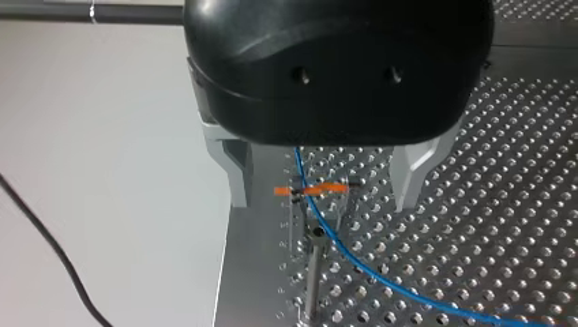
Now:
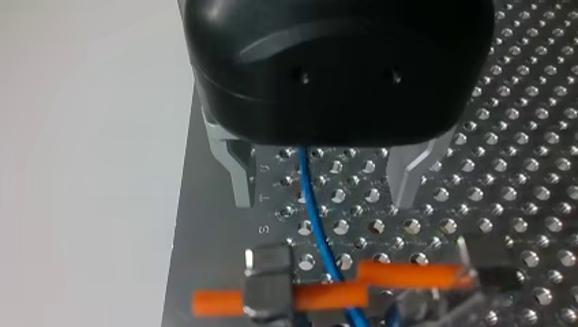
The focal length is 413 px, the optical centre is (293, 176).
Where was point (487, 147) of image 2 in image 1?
[431, 181]
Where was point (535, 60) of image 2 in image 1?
[471, 126]
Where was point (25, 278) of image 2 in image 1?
[136, 246]
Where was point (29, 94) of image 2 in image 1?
[131, 136]
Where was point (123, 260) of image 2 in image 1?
[196, 238]
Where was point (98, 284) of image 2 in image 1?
[182, 251]
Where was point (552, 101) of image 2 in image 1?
[479, 153]
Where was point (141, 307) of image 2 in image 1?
[207, 265]
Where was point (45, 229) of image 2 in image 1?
[148, 218]
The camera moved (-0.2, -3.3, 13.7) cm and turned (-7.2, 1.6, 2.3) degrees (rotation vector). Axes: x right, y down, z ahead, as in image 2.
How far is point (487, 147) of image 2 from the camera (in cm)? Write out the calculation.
Match in image 1: (431, 181)
Lens distortion: small
Corrected for the turn = (431, 181) rotated by (7.2, -1.6, -2.3) degrees = (418, 124)
Shift in x = 418 - 487 = -69 px
Pixels from centre = 418 - 293 = 125 px
Depth = (focal length · move right - pixels from centre · move ahead) / shift = (413 · (-0.2) - 125 · 13.7) / (-69) = (-82.6 - 1712.5) / (-69) = -1795.1 / (-69) = 26.0 cm
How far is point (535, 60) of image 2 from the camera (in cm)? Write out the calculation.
Match in image 1: (471, 126)
Lens distortion: small
Corrected for the turn = (471, 126) rotated by (7.2, -1.6, -2.3) degrees = (458, 66)
Shift in x = 458 - 535 = -77 px
Pixels from centre = 458 - 293 = 165 px
Depth = (focal length · move right - pixels from centre · move ahead) / shift = (413 · (-0.2) - 165 · 13.7) / (-77) = (-82.6 - 2260.5) / (-77) = -2343.1 / (-77) = 30.4 cm
